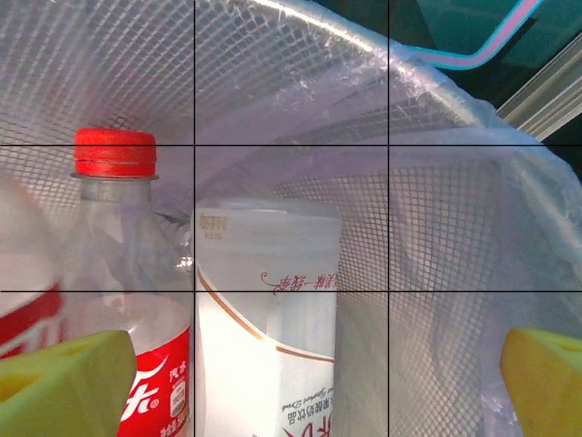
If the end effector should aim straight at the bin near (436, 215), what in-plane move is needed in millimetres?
right 46 millimetres, up 6 millimetres
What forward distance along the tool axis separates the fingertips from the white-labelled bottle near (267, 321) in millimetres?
46 millimetres
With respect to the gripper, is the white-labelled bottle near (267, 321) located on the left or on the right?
left
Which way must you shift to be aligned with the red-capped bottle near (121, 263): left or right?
left
